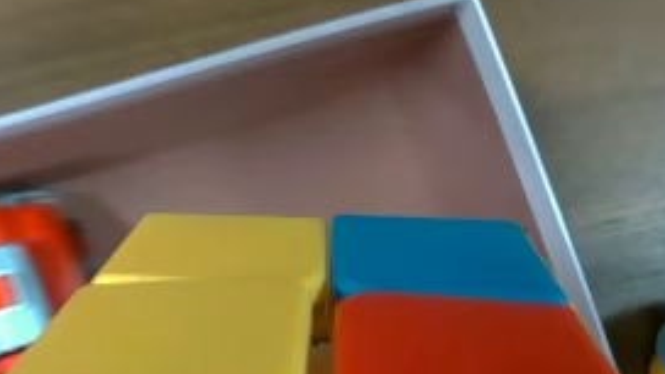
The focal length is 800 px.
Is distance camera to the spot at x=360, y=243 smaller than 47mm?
No.

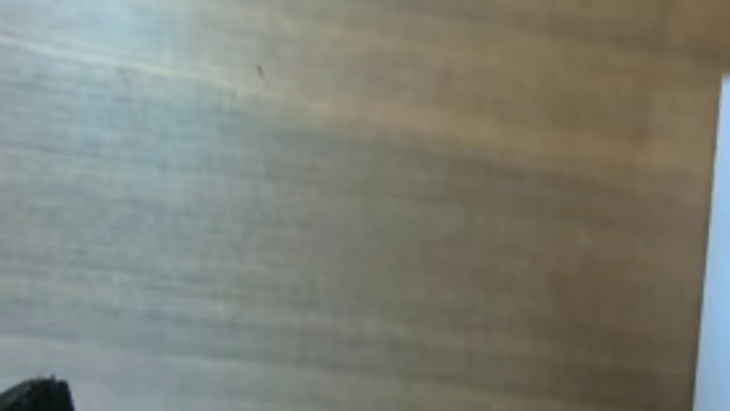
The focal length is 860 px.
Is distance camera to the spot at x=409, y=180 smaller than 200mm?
No.

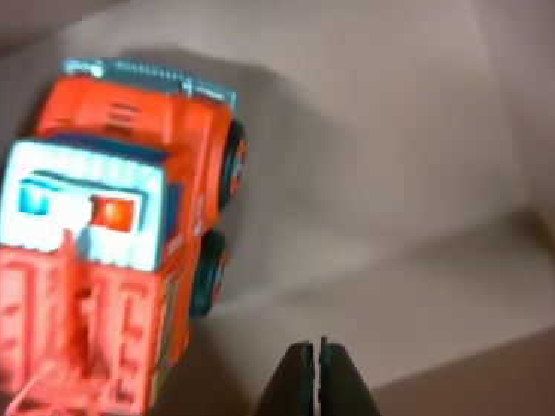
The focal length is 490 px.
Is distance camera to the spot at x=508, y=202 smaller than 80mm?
No.

